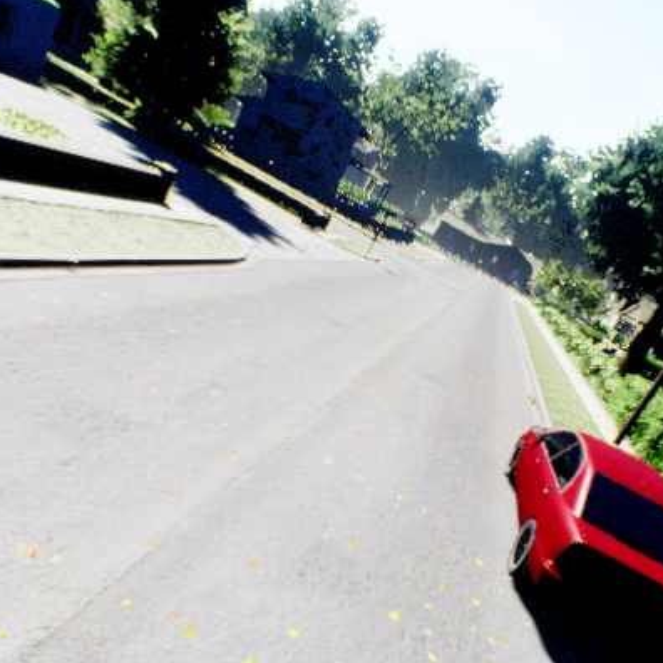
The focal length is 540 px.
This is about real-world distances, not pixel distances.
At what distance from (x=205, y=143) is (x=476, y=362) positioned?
35.0 metres

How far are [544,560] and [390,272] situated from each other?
22.8 m

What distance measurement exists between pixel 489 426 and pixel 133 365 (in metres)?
7.32

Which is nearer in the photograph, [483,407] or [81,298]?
[81,298]

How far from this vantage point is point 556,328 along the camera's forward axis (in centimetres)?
3957

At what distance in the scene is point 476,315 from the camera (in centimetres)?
2817

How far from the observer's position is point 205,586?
4035 millimetres

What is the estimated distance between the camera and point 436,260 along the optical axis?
54.0 m

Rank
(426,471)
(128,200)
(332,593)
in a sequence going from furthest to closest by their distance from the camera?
(128,200) > (426,471) > (332,593)

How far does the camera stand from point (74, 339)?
6.73 metres

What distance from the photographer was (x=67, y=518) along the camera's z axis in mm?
4153

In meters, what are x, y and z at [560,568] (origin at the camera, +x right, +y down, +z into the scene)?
(2.32, 2.40, 5.01)

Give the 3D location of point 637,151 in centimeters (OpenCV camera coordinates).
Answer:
(1658, -968, 2772)

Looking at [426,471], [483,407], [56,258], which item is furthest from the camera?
[483,407]

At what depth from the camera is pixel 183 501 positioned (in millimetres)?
4830

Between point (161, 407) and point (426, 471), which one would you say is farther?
point (426, 471)

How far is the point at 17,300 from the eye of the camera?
7.03 metres

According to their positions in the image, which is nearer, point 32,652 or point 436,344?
point 32,652

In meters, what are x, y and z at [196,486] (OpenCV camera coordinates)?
(-1.22, 1.46, 5.10)

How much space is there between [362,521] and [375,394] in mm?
4055

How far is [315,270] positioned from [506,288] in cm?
6518

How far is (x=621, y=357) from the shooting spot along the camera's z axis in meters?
37.3

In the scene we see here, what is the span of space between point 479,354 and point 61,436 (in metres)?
15.2
